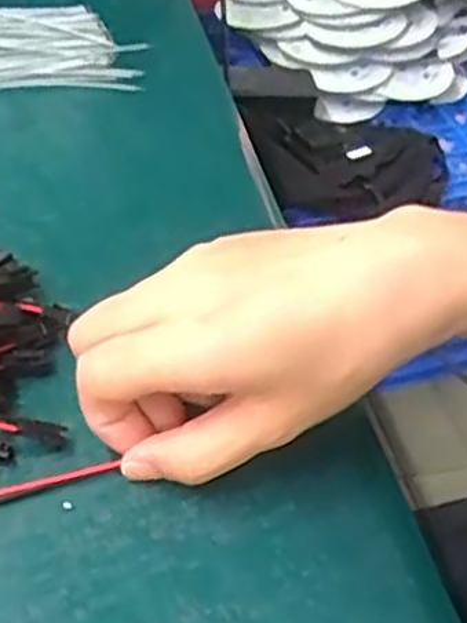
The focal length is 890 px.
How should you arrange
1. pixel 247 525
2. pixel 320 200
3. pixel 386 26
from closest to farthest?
pixel 247 525, pixel 320 200, pixel 386 26

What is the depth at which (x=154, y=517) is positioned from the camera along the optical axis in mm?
302

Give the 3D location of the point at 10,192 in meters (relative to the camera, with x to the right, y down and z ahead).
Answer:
(-0.102, -0.054, 0.406)

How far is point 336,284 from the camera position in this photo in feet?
0.926

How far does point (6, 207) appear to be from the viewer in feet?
1.306

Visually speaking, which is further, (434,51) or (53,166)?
(434,51)

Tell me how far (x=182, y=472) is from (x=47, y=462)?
54 mm

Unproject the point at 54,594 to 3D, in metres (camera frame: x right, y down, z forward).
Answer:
(-0.058, 0.092, 0.279)

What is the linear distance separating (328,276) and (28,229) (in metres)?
0.160

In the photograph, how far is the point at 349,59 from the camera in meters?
1.066

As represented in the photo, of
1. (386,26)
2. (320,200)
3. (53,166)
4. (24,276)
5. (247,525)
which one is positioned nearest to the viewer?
(247,525)

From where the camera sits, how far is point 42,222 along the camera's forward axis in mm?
397

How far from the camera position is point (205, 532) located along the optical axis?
0.301 meters

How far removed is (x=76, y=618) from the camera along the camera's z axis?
27.5 centimetres

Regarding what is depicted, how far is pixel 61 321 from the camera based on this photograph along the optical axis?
0.342 m

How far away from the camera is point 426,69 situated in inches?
42.92

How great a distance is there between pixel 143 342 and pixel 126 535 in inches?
2.69

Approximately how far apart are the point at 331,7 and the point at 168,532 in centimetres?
91.9

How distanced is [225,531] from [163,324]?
0.251 ft

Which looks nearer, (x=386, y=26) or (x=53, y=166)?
(x=53, y=166)

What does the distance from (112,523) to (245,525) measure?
46 millimetres

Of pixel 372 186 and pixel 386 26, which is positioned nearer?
pixel 372 186

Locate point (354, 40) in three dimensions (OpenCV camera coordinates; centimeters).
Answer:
(13.9, -31.3, 107.0)
